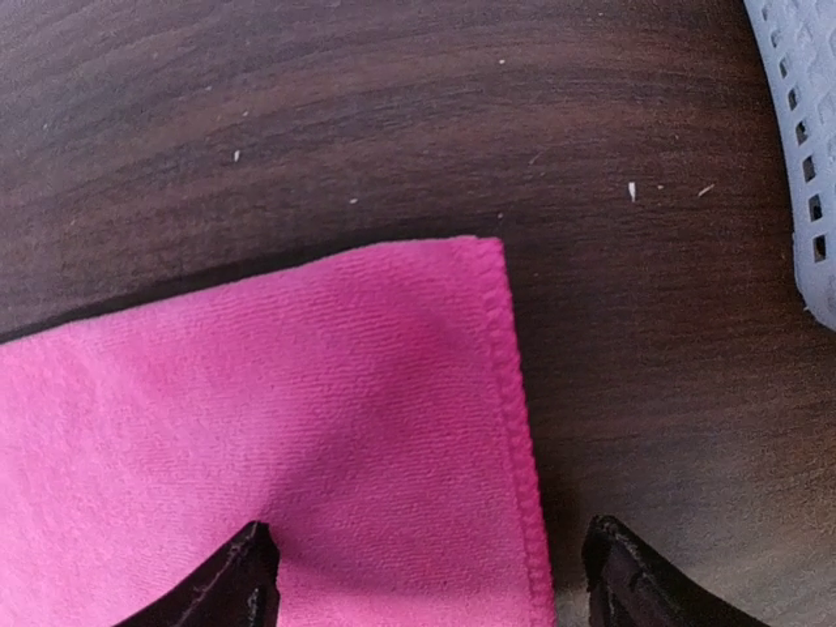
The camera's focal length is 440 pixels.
With depth held fixed, what translation aligns the gripper with the magenta towel at (335, 401) in meters?
Answer: left: 0.021 / up: 0.031
how far is the magenta towel at (335, 401) in front of gripper along the direction its pointing
Answer in meters.
Answer: 0.015
